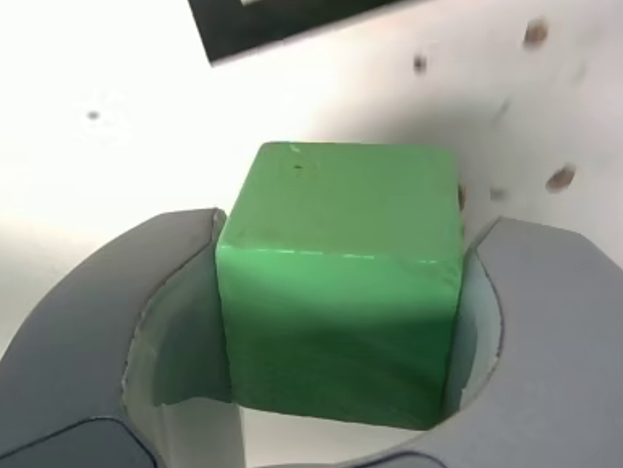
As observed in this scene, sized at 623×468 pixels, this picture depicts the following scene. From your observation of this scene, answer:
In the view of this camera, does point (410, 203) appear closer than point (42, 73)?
Yes

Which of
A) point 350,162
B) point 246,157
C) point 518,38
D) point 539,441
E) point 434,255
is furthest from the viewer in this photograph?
point 246,157

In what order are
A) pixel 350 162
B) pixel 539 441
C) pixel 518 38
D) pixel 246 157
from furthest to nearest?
pixel 246 157
pixel 518 38
pixel 350 162
pixel 539 441

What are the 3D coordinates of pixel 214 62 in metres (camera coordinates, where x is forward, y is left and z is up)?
(0.237, 0.037, 0.064)

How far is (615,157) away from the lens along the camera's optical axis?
0.250 metres

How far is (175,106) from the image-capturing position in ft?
0.805

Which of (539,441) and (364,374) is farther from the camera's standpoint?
(364,374)

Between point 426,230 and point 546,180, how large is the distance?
16.8cm

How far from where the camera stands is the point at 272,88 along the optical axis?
0.792 ft

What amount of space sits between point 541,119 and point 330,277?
170 mm

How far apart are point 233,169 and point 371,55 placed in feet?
0.224

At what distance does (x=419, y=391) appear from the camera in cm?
10.9

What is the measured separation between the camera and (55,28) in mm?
232

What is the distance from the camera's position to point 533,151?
0.250m

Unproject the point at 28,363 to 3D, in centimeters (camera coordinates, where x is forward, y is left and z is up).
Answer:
(7.9, 3.8, -1.7)

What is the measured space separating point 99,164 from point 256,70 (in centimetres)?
7.7

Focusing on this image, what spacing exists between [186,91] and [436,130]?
0.313ft

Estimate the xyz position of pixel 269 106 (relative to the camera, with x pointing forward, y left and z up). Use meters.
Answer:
(0.244, 0.017, 0.049)

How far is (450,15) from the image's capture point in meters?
0.228

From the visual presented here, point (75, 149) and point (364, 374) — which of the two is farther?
point (75, 149)

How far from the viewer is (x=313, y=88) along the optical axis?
24.1 cm

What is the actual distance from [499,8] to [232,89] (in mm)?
96

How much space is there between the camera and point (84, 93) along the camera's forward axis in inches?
9.60
